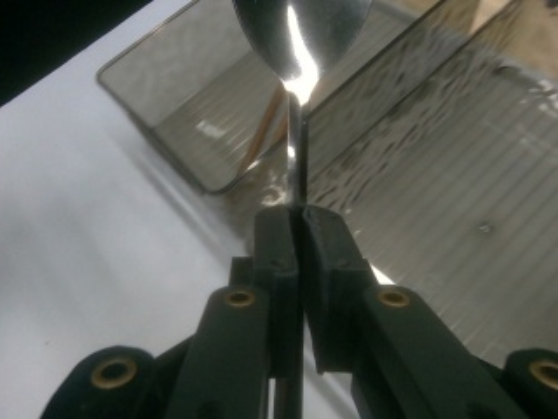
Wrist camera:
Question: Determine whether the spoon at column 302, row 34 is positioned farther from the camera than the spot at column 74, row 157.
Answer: No

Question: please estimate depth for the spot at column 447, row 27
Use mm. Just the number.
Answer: 275

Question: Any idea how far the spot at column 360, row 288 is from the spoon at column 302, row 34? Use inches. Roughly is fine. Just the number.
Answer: 2

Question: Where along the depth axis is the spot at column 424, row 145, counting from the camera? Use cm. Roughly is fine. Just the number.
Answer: 29

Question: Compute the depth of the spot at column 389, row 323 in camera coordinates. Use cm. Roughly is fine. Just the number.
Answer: 6

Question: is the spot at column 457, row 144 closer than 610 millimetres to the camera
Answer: Yes

